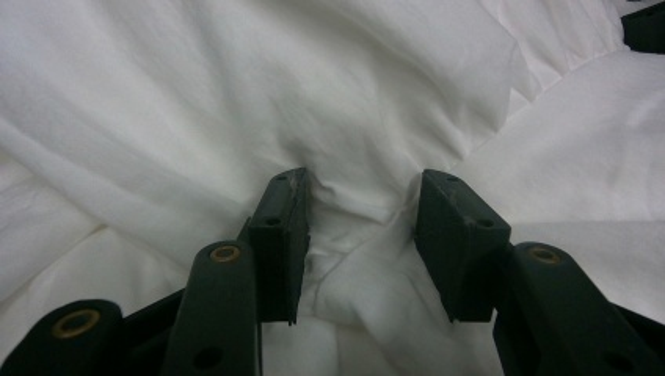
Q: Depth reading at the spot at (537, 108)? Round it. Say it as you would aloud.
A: six inches
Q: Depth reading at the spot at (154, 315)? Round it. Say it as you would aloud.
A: three inches
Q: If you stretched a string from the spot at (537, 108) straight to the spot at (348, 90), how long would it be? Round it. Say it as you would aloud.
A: four inches
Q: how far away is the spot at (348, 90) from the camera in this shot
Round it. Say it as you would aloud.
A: five inches
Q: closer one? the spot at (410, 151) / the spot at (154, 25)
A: the spot at (154, 25)
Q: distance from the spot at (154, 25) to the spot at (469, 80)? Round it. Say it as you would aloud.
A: five inches
